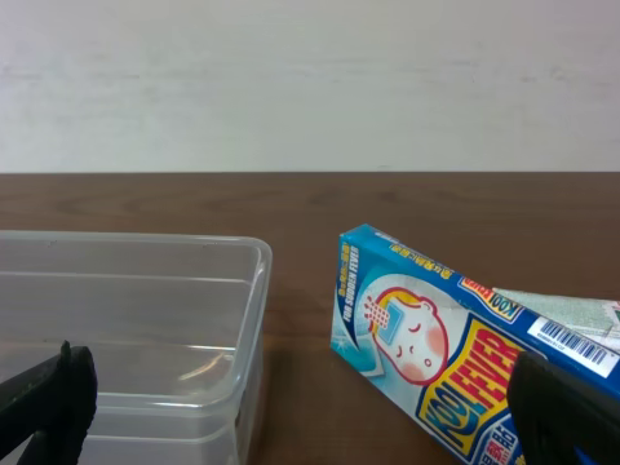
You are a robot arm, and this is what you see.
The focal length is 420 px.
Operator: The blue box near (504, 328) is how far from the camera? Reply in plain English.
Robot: The scene depth at the blue box near (504, 328) is 0.204 m.
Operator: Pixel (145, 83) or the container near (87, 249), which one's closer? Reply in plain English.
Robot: In the comparison between the container near (87, 249) and pixel (145, 83), the closer to the camera is the container near (87, 249).
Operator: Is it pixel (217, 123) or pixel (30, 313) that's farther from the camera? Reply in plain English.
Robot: Checking pixel (217, 123) against pixel (30, 313), the farther from the camera turns out to be pixel (217, 123).
